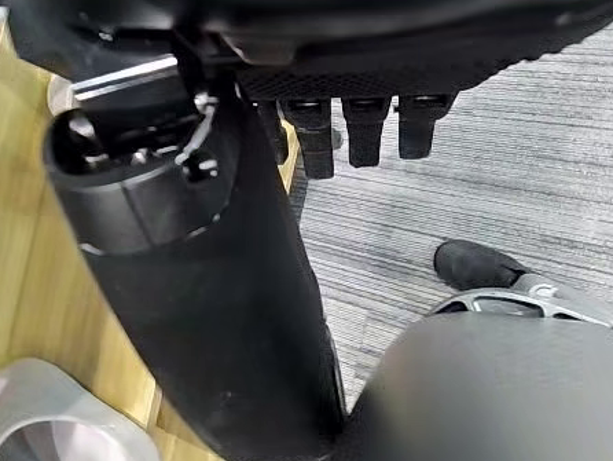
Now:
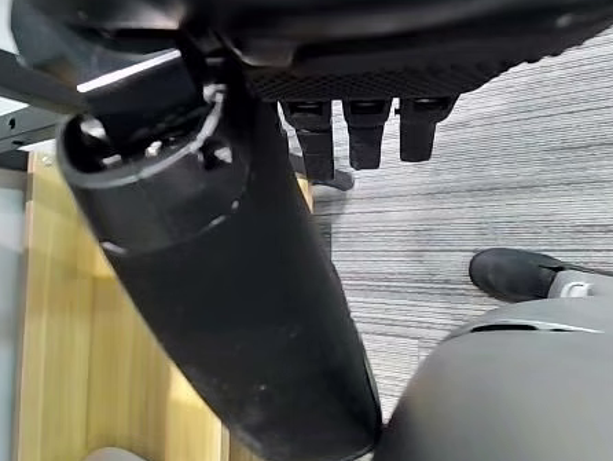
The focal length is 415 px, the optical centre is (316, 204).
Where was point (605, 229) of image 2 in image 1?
[570, 243]
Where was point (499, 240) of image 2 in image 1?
[470, 233]
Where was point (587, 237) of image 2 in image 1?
[552, 248]
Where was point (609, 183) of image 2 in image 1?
[586, 202]
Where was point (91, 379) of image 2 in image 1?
[26, 284]
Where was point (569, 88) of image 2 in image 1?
[575, 101]
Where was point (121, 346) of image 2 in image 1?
[66, 256]
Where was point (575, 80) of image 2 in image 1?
[582, 94]
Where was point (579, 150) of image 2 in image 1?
[567, 164]
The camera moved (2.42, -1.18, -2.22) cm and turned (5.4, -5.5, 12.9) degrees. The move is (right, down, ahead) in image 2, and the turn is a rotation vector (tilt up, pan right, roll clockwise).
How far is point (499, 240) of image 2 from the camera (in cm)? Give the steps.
Match in image 1: (470, 233)
Lens distortion: small
With the camera's turn undone = (470, 233) rotated by (-5.4, 5.5, -12.9) degrees = (525, 233)
Parallax in x = 525 - 499 = 26 px
Pixels from centre = 525 - 316 = 209 px
Depth = (focal length × move right - pixels from centre × move ahead) / parallax = (415 × 2.42 - 209 × (-2.22)) / 26 = (1004.3 - (-463.98)) / 26 = 1468.28 / 26 = 56.5 cm
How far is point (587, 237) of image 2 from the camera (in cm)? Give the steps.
Match in image 1: (552, 248)
Lens distortion: small
With the camera's turn undone = (552, 248) rotated by (-5.4, 5.5, -12.9) degrees = (619, 229)
Parallax in x = 619 - 587 = 32 px
Pixels from centre = 619 - 316 = 303 px
Depth = (focal length × move right - pixels from centre × move ahead) / parallax = (415 × 2.42 - 303 × (-2.22)) / 32 = (1004.3 - (-672.66)) / 32 = 1676.96 / 32 = 52.4 cm
